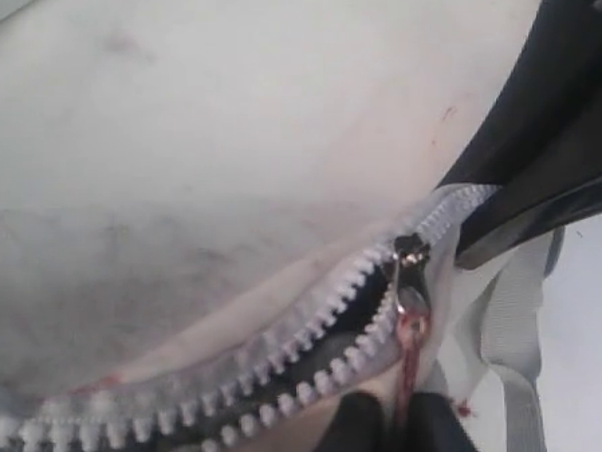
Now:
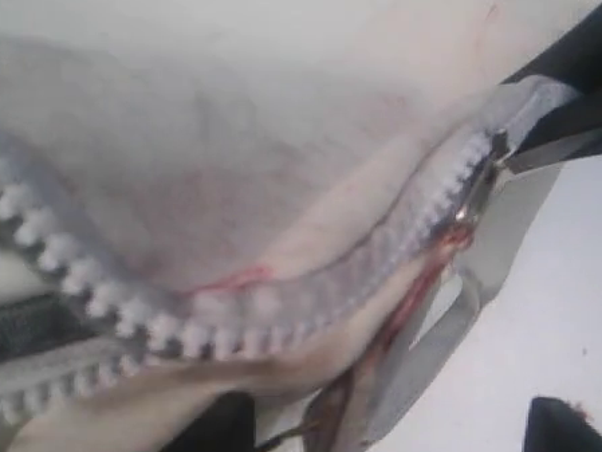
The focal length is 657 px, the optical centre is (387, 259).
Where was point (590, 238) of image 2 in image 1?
out of view
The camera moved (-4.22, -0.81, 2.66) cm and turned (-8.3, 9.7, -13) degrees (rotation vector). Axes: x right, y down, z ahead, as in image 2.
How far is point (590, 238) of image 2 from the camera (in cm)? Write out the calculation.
In image 1: out of view, so can't triangulate
Depth ≈ 50.1 cm
